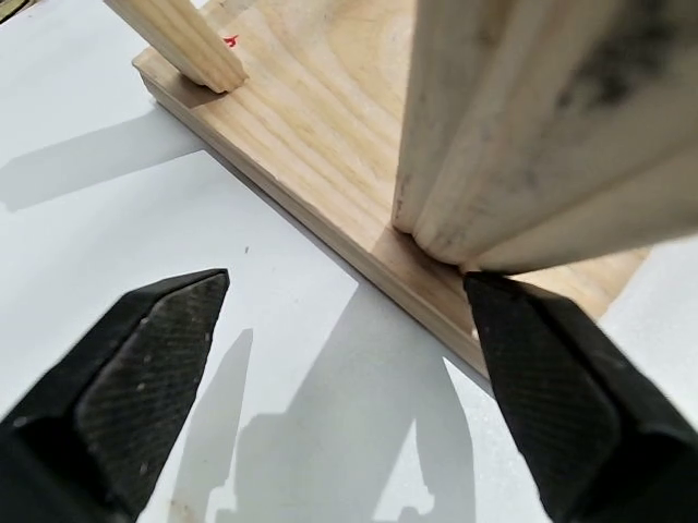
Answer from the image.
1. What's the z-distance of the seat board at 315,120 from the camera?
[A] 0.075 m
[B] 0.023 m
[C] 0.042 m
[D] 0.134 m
[D]
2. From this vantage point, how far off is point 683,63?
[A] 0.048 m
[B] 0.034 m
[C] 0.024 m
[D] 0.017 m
[B]
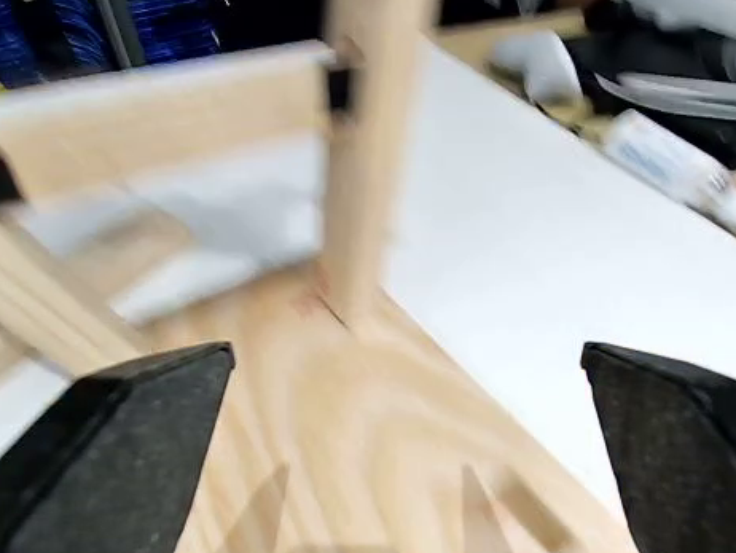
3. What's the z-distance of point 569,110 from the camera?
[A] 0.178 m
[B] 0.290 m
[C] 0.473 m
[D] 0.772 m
[C]
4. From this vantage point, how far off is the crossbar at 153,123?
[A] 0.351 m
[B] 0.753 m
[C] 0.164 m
[C]
